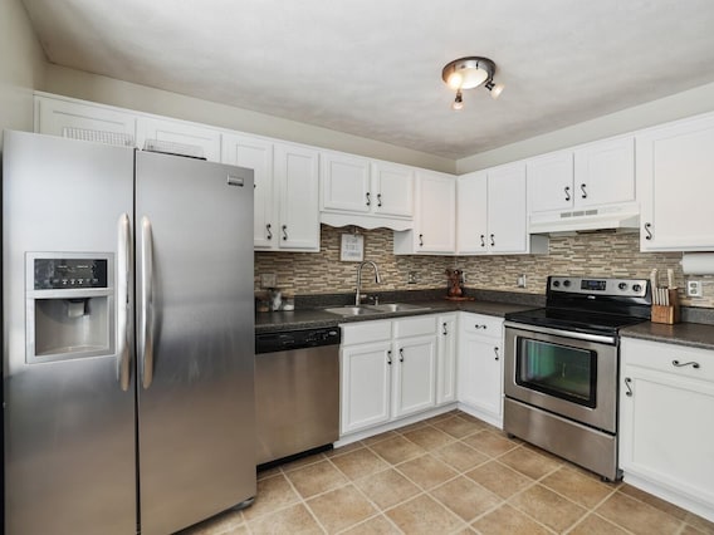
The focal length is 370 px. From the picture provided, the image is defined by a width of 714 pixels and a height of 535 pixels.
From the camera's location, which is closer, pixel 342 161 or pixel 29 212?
pixel 29 212

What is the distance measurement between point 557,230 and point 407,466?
1987 millimetres

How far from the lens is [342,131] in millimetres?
3256

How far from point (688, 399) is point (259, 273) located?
2.73 meters

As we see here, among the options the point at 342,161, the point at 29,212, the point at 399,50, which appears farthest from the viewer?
the point at 342,161

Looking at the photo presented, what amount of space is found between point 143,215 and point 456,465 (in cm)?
228

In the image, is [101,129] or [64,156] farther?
[101,129]

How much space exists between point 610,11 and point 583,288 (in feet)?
6.14

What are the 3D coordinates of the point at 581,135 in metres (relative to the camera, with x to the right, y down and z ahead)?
(1.81, -1.07, 2.92)

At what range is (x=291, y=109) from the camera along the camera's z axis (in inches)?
111

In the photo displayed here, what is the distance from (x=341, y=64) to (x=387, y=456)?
97.7 inches

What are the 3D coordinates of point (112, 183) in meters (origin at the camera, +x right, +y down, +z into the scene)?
(-1.01, -0.35, 1.60)

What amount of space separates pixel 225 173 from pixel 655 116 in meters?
2.84

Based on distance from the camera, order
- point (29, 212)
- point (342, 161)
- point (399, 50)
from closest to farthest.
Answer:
point (29, 212) < point (399, 50) < point (342, 161)

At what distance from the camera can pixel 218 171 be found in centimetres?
186

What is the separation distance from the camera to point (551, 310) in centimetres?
289

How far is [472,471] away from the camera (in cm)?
229

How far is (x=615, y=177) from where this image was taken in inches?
95.6

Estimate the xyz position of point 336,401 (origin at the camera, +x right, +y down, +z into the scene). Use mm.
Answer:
(-136, 909, 2537)

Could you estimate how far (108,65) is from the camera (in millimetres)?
2248

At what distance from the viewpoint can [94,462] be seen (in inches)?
62.9

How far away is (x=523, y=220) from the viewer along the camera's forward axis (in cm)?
300

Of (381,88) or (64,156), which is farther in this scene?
(381,88)
